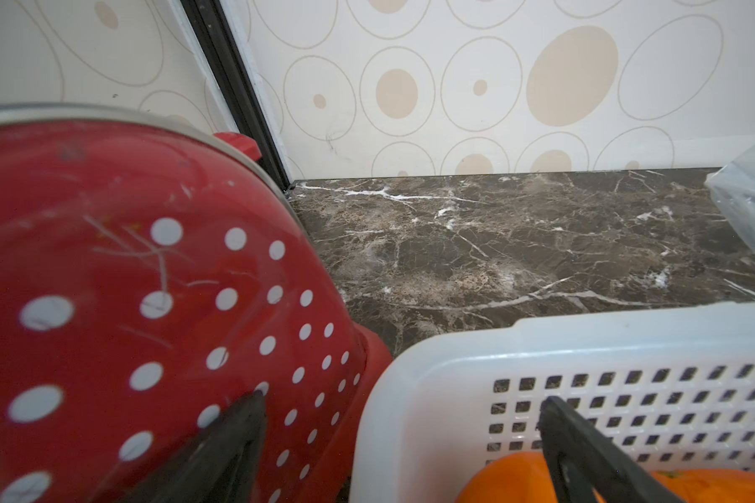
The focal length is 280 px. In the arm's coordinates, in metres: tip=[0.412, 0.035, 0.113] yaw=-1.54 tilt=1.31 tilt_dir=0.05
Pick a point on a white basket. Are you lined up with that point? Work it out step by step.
White basket: at (686, 381)
Where the gripper would land if it went straight down: (416, 486)
Offset right in the image ≈ 0.116 m
Offset up in the image ≈ 0.014 m
Image right, in the arm's axes = (cos(yaw), sin(yaw)) = (cos(-1.54), sin(-1.54)) = (0.031, -1.000)
Image up, in the arm's axes = (-sin(yaw), cos(yaw)) = (1.000, 0.031)
Move = offset right × image right + offset up × image up = 0.116 × (0.031, -1.000) + 0.014 × (1.000, 0.031) = (0.018, -0.116) m
Target = tip + move = (0.412, 0.035) + (0.018, -0.116) = (0.430, -0.081) m
Distance to move = √(0.018² + (-0.116)²) = 0.117 m
Lined up (within 0.02 m)? 0.117 ≥ 0.02, so no
